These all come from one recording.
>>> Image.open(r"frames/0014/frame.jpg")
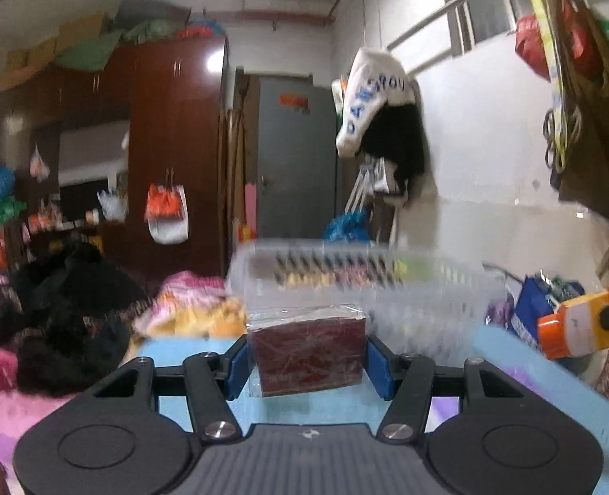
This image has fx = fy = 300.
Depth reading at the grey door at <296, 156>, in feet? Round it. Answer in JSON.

{"answer_ft": 9}

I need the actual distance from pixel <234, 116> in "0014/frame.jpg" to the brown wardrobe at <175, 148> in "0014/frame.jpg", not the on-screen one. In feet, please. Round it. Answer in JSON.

{"answer_ft": 2}

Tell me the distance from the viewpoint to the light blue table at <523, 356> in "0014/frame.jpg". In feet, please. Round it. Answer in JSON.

{"answer_ft": 1}

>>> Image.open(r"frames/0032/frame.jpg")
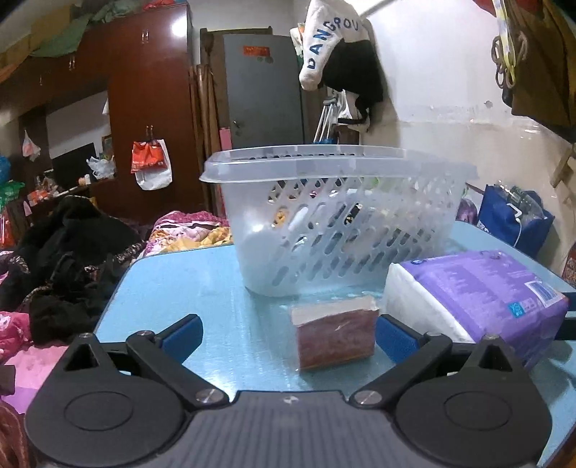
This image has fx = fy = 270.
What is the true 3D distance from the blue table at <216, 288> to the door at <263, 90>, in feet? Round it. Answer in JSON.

{"answer_ft": 8}

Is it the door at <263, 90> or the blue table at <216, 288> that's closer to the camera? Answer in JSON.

{"answer": "blue table"}

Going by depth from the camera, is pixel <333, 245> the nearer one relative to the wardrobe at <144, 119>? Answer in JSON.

{"answer": true}

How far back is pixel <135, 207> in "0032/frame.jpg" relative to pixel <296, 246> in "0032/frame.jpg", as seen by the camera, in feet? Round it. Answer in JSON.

{"answer_ft": 6}

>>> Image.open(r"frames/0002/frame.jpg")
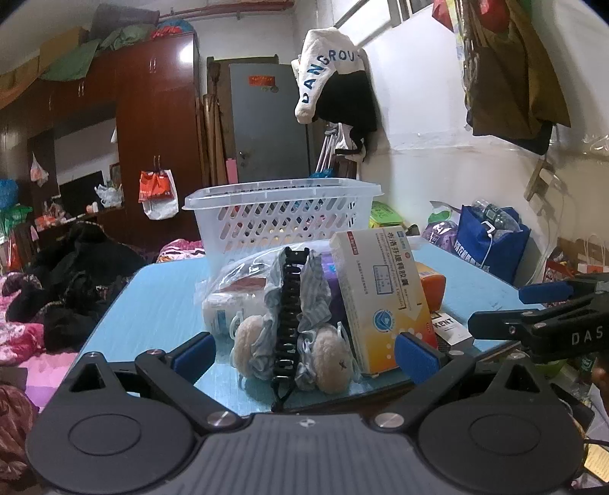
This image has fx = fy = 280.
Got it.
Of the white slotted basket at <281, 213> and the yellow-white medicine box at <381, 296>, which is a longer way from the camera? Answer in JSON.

{"answer": "white slotted basket"}

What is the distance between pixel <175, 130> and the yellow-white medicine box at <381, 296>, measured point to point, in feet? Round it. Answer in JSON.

{"answer_ft": 8}

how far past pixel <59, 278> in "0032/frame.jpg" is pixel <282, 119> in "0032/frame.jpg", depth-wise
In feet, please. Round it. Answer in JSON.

{"answer_ft": 6}

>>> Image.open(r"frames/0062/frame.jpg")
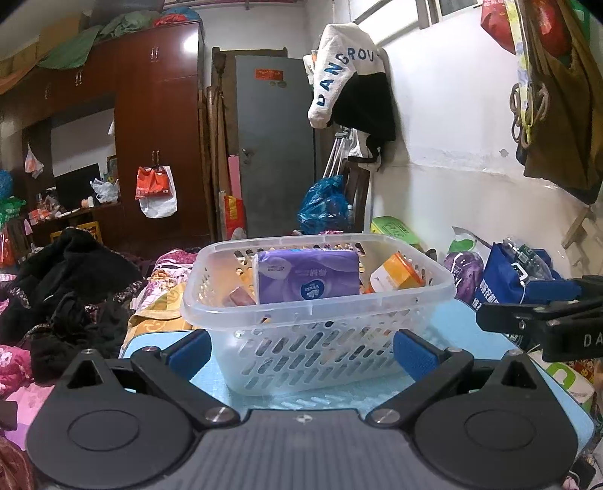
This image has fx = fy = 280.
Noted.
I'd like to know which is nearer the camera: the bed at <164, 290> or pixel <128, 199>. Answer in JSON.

{"answer": "bed at <164, 290>"}

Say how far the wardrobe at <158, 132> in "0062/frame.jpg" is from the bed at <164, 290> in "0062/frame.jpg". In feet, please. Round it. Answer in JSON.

{"answer_ft": 5}

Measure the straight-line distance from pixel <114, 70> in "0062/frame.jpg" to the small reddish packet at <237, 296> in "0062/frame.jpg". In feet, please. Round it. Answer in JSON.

{"answer_ft": 8}

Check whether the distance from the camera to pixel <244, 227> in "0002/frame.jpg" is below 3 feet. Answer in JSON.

{"answer": true}

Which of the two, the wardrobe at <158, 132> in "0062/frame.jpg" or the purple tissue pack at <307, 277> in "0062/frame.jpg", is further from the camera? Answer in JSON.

{"answer": "wardrobe"}

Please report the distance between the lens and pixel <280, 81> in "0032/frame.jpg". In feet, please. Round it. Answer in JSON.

{"answer_ft": 7}

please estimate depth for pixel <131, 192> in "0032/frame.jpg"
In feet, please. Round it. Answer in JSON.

{"answer_ft": 7}

